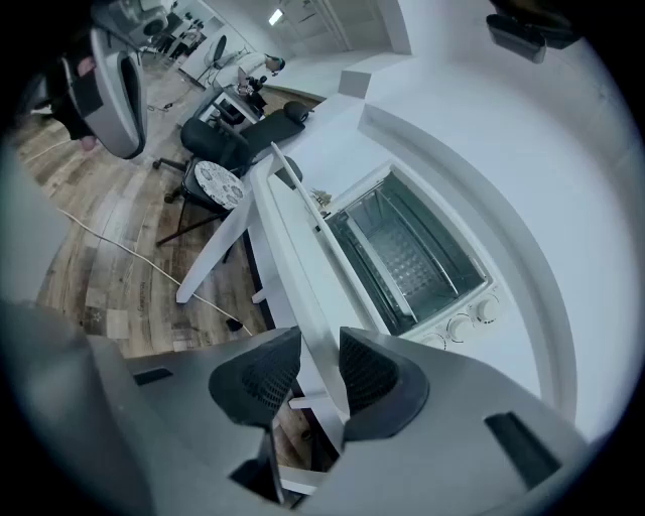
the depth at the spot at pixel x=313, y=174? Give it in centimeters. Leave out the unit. 106.0
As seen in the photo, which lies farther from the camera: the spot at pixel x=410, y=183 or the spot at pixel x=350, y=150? spot at pixel x=350, y=150
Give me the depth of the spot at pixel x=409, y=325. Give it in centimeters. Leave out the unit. 26.9
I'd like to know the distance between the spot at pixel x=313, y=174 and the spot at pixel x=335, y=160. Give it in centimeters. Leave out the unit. 18.8
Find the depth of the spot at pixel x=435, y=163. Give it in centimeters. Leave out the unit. 68.2
